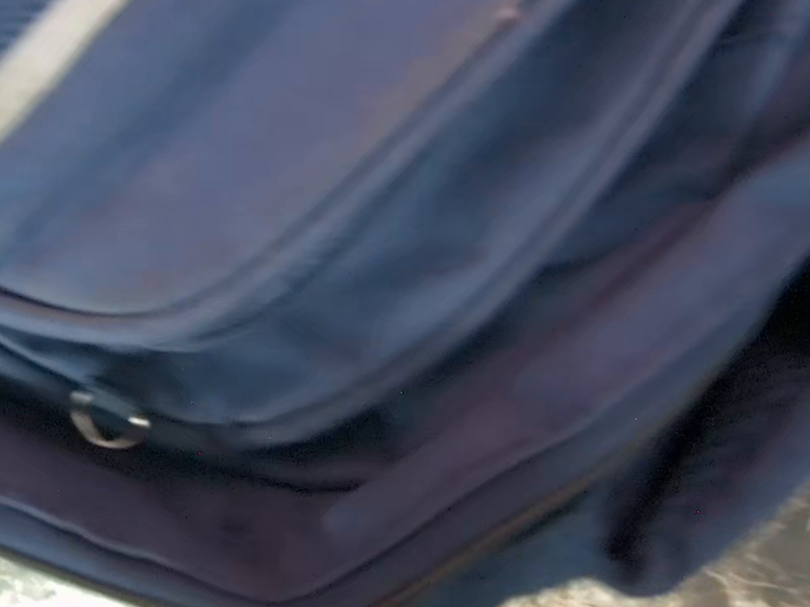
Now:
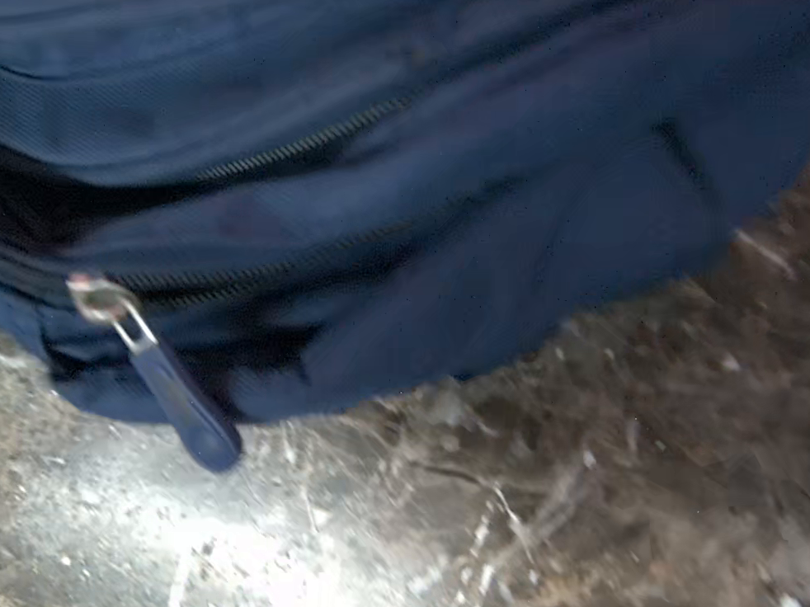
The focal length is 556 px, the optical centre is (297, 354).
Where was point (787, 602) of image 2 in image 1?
out of view
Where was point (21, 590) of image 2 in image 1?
out of view
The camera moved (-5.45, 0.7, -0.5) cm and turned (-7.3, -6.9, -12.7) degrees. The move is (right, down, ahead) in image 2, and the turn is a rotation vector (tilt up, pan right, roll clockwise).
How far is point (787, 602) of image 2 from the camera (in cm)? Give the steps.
Same point in image 1: out of view, so can't triangulate
Depth by eye ≈ 15.6 cm
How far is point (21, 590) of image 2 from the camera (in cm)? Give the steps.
Same point in image 1: out of view, so can't triangulate
Depth by eye ≈ 20.0 cm
